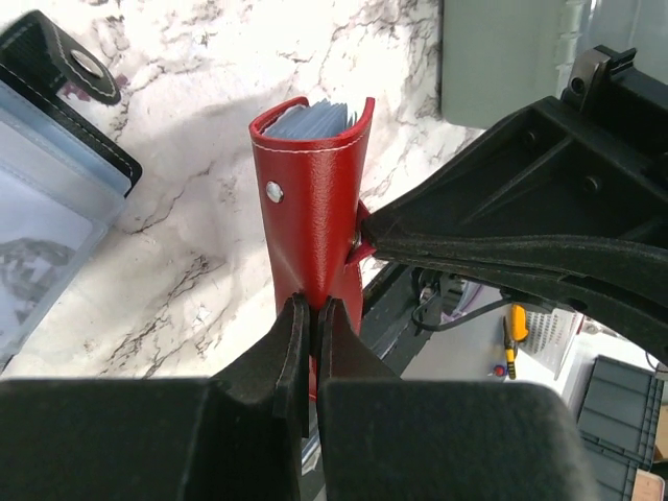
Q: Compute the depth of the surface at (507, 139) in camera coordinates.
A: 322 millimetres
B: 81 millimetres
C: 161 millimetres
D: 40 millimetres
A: C: 161 millimetres
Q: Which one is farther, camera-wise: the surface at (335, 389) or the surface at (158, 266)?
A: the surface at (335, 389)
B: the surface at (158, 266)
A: B: the surface at (158, 266)
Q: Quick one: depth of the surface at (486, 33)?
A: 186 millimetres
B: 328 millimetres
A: B: 328 millimetres
